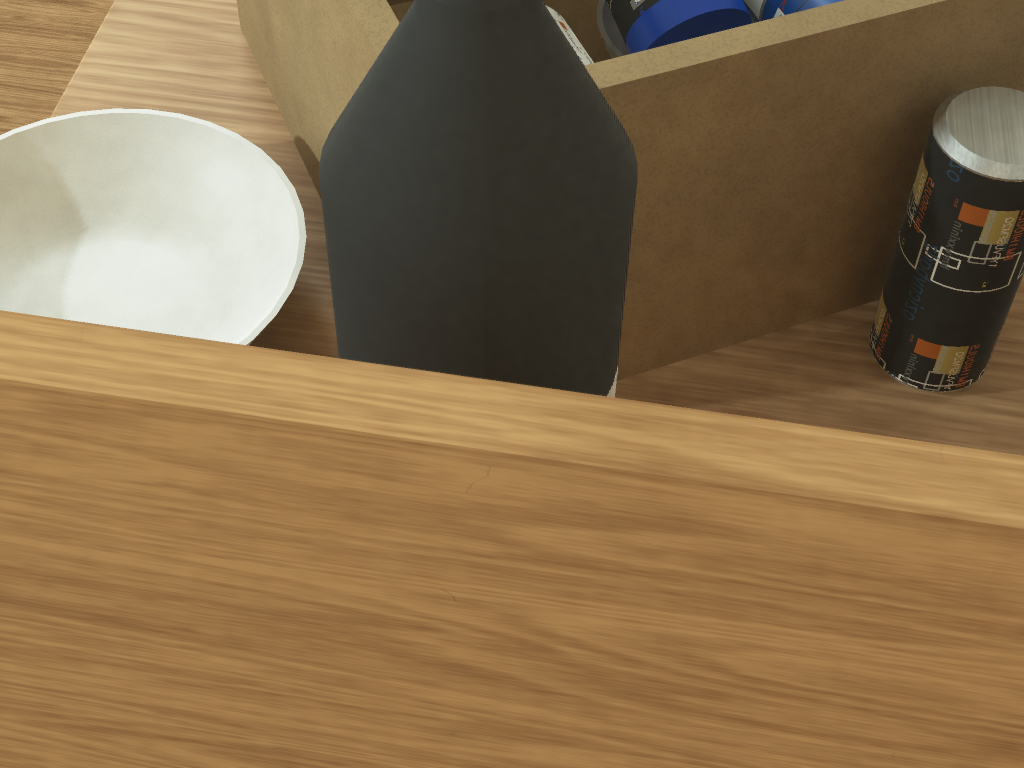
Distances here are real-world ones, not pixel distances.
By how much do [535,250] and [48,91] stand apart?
5.378ft

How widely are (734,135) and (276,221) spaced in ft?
0.73

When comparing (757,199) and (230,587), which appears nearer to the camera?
(230,587)

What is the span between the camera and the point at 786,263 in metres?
0.66

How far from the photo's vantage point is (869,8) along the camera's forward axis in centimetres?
57.4

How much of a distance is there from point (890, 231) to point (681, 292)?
102 mm

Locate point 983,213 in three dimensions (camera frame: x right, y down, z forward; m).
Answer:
(0.181, -0.065, 0.589)

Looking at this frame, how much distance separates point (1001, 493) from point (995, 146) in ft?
0.92

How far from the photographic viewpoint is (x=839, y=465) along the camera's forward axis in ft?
1.11

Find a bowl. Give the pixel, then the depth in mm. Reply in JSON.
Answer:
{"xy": [146, 225], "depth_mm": 728}

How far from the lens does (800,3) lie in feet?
2.35

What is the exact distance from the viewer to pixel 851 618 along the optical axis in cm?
36.7

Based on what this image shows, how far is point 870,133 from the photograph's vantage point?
61.9 centimetres

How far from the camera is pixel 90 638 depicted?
443 millimetres

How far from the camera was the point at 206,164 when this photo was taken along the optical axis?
72.5 centimetres

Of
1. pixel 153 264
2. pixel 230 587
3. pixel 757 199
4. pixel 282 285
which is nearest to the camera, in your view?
pixel 230 587

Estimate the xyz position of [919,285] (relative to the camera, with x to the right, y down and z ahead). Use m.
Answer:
(0.168, -0.041, 0.631)
